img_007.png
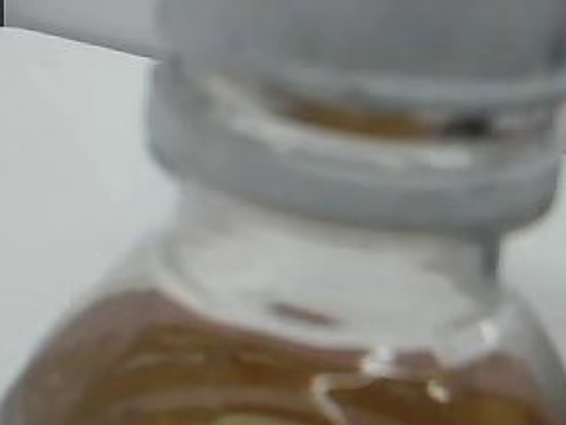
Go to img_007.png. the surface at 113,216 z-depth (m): 0.476
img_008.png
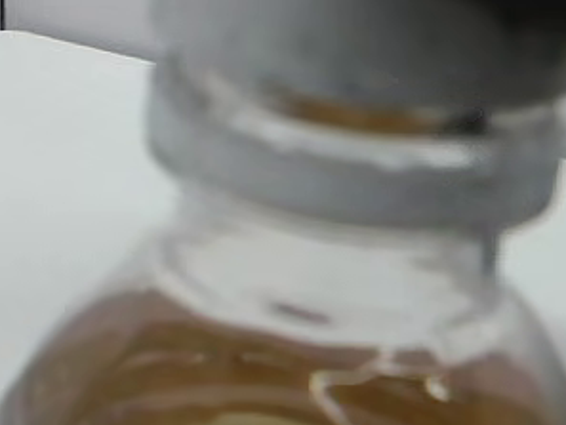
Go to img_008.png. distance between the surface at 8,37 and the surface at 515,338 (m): 0.475
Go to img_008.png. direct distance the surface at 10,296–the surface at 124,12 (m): 0.369
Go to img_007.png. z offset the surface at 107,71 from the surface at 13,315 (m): 0.292
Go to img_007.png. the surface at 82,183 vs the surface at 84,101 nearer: surface at 82,183
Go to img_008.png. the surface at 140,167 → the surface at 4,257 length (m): 0.132
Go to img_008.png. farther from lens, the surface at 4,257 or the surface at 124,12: surface at 124,12
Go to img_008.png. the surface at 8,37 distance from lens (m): 0.721
